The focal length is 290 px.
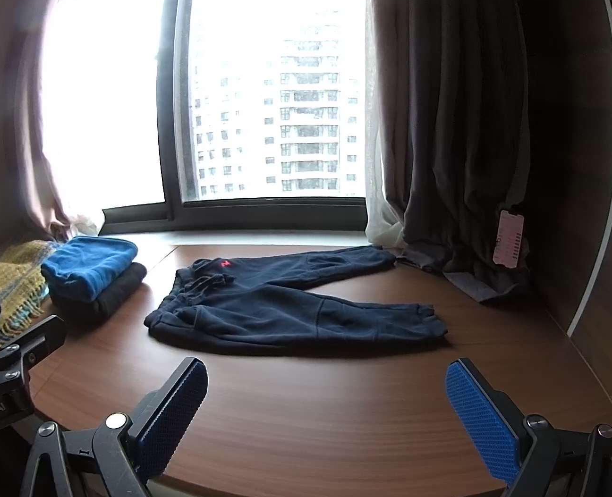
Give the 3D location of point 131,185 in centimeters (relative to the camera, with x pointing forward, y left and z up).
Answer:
(99.5, 69.8, 26.4)

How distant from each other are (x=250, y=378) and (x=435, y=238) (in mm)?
503

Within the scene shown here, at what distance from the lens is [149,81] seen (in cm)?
80.8

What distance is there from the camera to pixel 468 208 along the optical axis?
54.6 cm

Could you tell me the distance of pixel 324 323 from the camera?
0.467 m

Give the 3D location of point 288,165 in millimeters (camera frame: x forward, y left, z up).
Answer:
(893, 56, 262)

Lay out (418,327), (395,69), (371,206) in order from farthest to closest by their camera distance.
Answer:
1. (371,206)
2. (395,69)
3. (418,327)

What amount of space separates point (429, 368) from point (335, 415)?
0.508ft

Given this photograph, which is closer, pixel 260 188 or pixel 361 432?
pixel 361 432

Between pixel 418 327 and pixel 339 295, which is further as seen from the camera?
pixel 339 295

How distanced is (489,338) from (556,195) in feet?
1.154

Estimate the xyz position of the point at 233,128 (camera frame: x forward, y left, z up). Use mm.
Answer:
(870, 237, 391)

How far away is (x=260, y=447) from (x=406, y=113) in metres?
0.647

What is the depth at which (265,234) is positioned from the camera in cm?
88.5

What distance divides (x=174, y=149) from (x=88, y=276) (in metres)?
0.549

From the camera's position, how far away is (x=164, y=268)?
2.262 ft

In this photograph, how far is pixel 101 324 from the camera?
18.53 inches

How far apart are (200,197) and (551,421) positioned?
42.94 inches

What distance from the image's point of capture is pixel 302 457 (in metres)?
0.253

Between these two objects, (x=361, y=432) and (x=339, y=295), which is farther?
(x=339, y=295)

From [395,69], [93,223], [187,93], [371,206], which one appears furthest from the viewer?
[93,223]

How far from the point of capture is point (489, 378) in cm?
32.7

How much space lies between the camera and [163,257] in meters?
0.760
